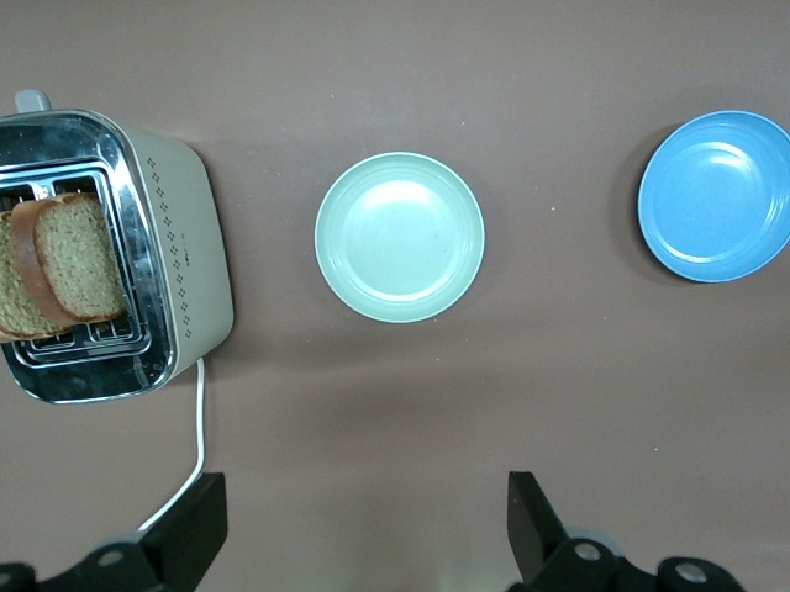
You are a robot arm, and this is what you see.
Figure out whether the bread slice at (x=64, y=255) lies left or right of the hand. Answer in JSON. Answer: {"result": "left"}
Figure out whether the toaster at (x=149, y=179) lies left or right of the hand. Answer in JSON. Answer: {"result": "left"}
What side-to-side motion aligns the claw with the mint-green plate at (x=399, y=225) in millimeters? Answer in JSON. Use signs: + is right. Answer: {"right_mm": 10}
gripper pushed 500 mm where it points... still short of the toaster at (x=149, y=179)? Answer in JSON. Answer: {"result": false}
